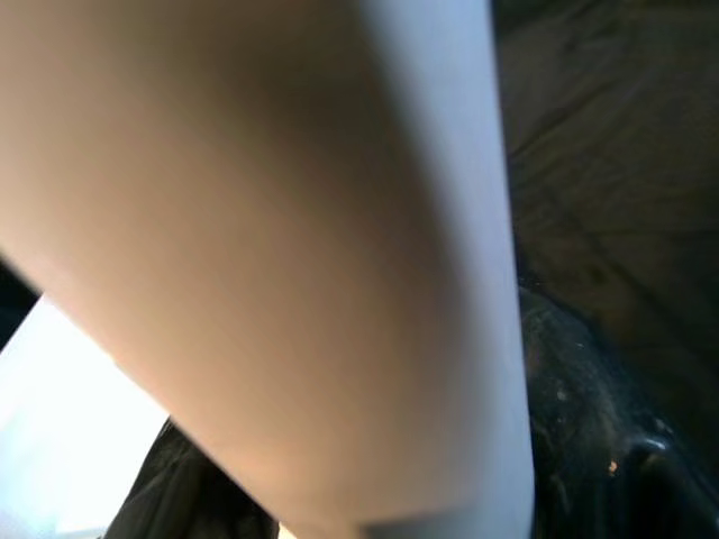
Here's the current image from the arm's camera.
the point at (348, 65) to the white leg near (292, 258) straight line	2 centimetres.
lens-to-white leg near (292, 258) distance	5 centimetres.
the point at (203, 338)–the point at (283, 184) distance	2 centimetres.
